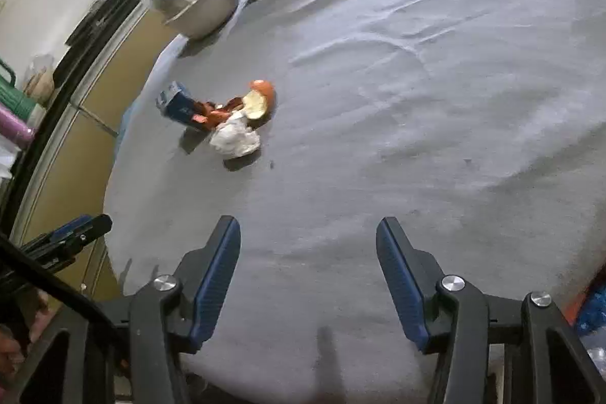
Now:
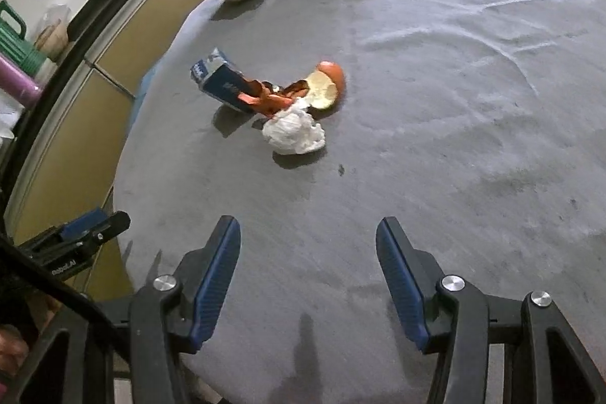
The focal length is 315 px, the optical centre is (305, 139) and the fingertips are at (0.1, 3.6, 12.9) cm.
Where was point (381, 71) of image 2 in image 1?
[305, 81]
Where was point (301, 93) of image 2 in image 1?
[238, 107]
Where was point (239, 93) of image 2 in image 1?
[193, 114]
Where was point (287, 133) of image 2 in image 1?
[226, 139]
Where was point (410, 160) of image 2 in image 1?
[324, 149]
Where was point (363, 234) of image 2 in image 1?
[288, 214]
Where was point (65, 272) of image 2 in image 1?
[50, 268]
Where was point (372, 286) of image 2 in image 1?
[296, 255]
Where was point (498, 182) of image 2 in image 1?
[395, 155]
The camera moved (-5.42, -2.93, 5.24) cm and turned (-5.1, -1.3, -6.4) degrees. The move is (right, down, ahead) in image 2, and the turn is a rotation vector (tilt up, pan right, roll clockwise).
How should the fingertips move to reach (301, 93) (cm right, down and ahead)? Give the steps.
Match in image 1: (238, 107)
Lens distortion: small
With the camera's turn undone = (238, 107) rotated by (5.1, 1.3, 6.4) degrees = (250, 72)
Disparity in x = 250 - 301 = -51 px
Pixels from centre = 250 - 305 = -55 px
Depth = (focal length · move right - pixels from centre · move ahead) / disparity = (315 · (-5.42) - (-55) · 5.24) / (-51) = (-1707.3 - (-288.2)) / (-51) = -1419.1 / (-51) = 27.8 cm
Right of the camera = (x - centre x) · depth / focal length = (301 - 305) · 27.8 / 315 = -0.4 cm
Down from the camera = (y - centre y) · depth / focal length = (93 - 139) · 27.8 / 315 = -4.1 cm
From the fingertips = (right, down, depth) - fingertips = (-0.4, -4.1, 27.8) - (0.1, 3.6, 12.9) = (-0.5, -7.7, 14.9) cm
Between the fingers? no
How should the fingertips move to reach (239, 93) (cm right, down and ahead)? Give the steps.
Match in image 1: (193, 114)
Lens distortion: too large to triangulate
Depth ≈ 31.6 cm
Right of the camera ≈ -6.8 cm
Down from the camera ≈ -4.8 cm
From the fingertips = (right, down, depth) - fingertips = (-6.8, -4.8, 31.6) - (0.1, 3.6, 12.9) = (-6.9, -8.4, 18.7) cm
Between the fingers? no
